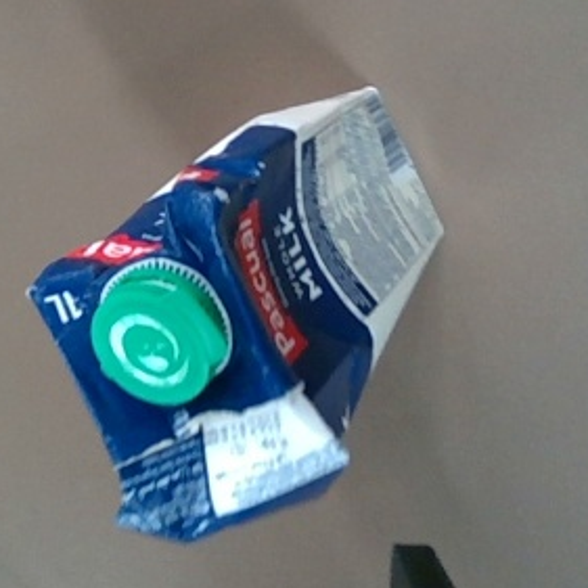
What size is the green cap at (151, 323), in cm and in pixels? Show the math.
Actual size ≈ 3.1 cm
Edges: (110, 282), (208, 380)
Apparent size = sqrt((208 - 110)^2 + (380 - 282)^2) = 139 px
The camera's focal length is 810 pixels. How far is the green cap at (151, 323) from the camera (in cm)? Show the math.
Depth = focal length * actual size / apparent size = 810 * 3.1 / 139 = 18.1 cm
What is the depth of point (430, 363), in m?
0.36
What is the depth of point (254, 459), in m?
0.18
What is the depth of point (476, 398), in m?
0.36
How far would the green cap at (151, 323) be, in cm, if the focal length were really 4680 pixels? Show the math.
Depth = focal length * actual size / apparent size = 4680 * 3.1 / 139 = 104.4 cm
